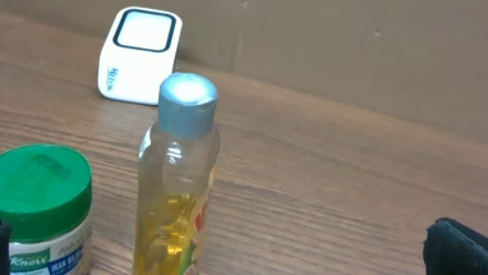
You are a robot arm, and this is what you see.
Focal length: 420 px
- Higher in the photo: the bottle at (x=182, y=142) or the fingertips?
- The bottle at (x=182, y=142).
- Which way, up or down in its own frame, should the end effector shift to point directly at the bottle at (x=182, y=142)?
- Down.
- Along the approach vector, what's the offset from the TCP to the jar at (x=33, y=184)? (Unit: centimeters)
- 12.6 centimeters.
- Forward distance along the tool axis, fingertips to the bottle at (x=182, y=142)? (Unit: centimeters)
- 11.3 centimeters.
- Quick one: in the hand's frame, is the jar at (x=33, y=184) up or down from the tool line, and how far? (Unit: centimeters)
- Down 8.5 centimeters.
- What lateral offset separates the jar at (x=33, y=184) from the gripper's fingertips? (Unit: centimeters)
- Left 11.6 centimeters.
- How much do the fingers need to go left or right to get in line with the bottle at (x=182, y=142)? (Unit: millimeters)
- Left 24 millimeters.
